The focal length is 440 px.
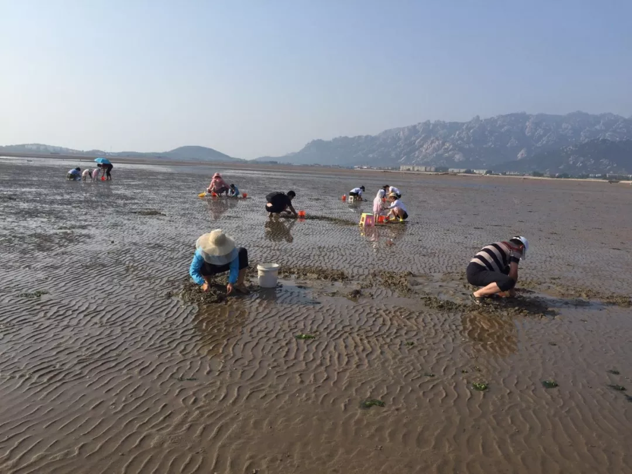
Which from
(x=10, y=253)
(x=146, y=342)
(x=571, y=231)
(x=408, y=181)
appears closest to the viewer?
(x=146, y=342)

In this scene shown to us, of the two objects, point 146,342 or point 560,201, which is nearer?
point 146,342

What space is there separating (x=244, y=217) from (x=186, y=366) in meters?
13.3

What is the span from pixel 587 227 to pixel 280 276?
1795cm

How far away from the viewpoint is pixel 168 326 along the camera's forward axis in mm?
6781

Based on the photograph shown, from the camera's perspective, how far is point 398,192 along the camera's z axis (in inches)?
807

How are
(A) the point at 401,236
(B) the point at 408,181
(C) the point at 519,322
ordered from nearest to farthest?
(C) the point at 519,322, (A) the point at 401,236, (B) the point at 408,181

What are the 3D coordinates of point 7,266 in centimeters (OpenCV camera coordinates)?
(-654, 63, 927)

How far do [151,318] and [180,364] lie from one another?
169 cm

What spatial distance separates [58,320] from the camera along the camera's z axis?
6.70 m

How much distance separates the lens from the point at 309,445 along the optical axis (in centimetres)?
422

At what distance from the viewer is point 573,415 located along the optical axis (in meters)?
5.06

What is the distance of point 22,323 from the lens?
6.50 metres

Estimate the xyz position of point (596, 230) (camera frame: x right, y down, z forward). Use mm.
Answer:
(13182, -316, 20547)

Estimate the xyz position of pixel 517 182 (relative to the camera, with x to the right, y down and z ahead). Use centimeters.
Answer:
(3393, -911, 7362)

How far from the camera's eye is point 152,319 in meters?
7.00

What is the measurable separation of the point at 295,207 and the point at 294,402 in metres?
19.1

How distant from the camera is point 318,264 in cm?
1120

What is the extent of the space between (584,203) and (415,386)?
1442 inches

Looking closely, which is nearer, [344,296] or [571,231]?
[344,296]

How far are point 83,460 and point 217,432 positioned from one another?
1.17 meters

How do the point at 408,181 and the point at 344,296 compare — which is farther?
the point at 408,181

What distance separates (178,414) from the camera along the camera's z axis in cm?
458
